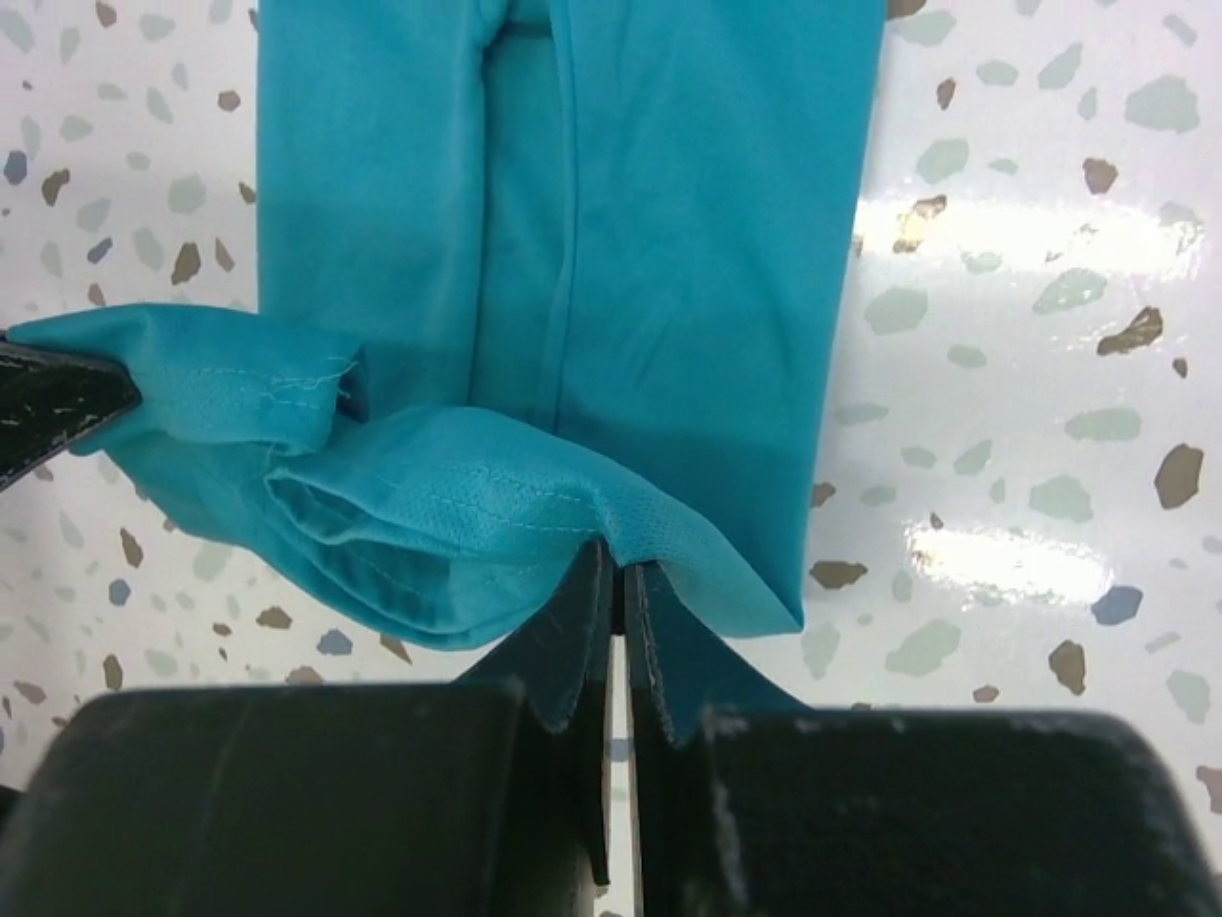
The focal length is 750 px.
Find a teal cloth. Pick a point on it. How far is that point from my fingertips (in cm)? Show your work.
Where the fingertips would meet: pixel (619, 560), depth ~ 14.9 cm
Teal cloth: pixel (558, 224), depth ~ 26.4 cm
Ahead = object depth - fingertip depth = 26.4 - 14.9 = 11.5 cm
Right of the fingertips ~ -2.2 cm
Down from the fingertips ~ -10.4 cm
Total distance = sqrt(ahead**2 + right**2 + down**2) = sqrt(11.5**2 + (-2.2)**2 + (-10.4)**2) = 15.7 cm
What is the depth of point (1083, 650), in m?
0.25
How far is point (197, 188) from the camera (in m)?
0.30
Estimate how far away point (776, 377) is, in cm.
24.9
